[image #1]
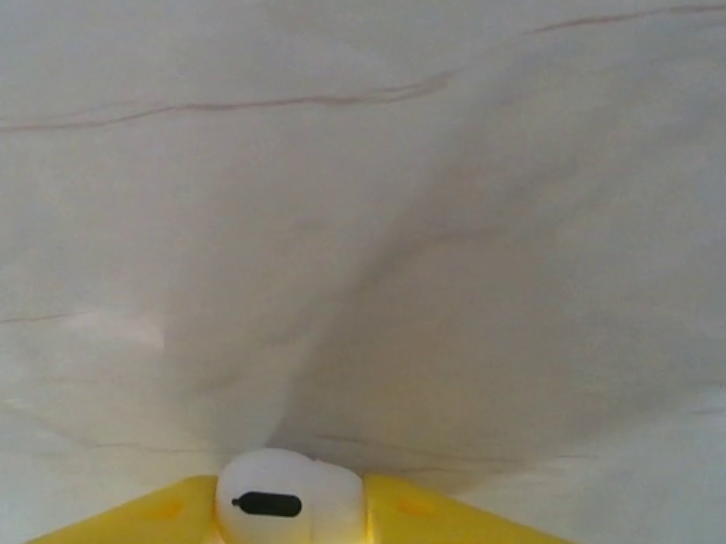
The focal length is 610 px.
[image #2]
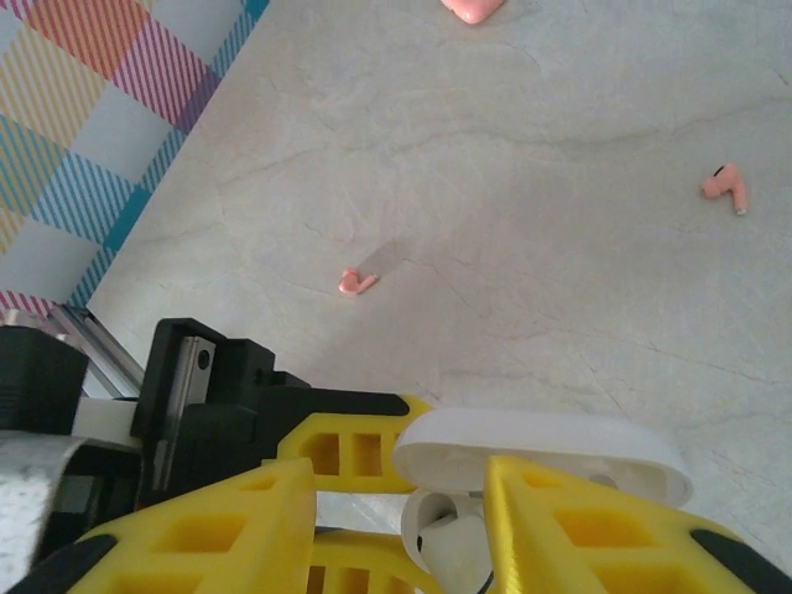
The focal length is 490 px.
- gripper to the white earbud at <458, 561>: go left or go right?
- right
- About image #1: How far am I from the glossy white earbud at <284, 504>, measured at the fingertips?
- 0.4 in
